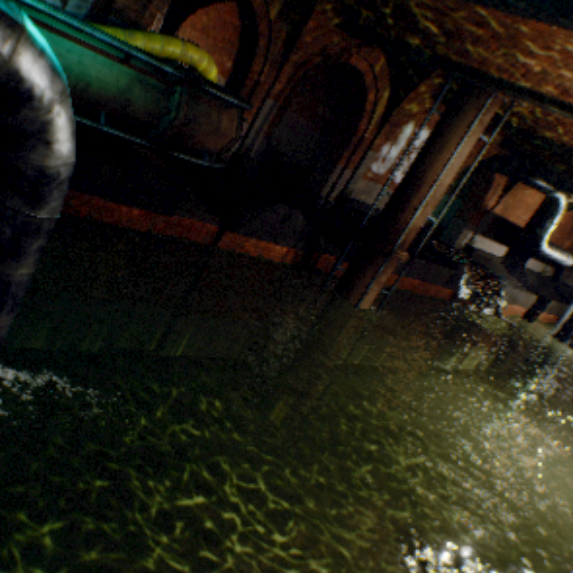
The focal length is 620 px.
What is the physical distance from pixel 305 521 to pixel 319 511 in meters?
0.99

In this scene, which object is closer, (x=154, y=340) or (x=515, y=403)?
(x=154, y=340)

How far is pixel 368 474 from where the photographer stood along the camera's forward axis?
58.6ft

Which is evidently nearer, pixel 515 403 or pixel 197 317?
pixel 197 317

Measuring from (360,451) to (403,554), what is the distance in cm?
372

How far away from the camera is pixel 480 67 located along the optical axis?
12357 mm

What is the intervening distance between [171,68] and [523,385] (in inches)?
1053

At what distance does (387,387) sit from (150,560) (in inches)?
572

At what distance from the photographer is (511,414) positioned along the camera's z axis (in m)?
30.8

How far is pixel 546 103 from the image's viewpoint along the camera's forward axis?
38.8 ft

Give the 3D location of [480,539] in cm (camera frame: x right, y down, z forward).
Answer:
(507, 690, 1822)

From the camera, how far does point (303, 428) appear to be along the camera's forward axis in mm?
17723

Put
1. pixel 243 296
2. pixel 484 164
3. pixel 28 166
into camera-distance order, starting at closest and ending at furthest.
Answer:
pixel 28 166
pixel 243 296
pixel 484 164

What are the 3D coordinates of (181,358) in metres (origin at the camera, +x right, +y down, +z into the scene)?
(-2.75, 1.82, 15.48)

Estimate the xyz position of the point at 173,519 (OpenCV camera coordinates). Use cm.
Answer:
(-224, 450, 1179)

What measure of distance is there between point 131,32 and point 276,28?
518 cm

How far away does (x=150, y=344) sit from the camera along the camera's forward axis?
14885mm

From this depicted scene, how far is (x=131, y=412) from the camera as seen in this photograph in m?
13.3

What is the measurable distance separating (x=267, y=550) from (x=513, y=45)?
401 inches

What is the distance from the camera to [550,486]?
82.1 feet

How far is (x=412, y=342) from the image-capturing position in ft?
81.1

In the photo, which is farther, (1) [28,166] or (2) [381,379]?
(2) [381,379]

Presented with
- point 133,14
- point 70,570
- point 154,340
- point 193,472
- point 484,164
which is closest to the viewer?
point 70,570
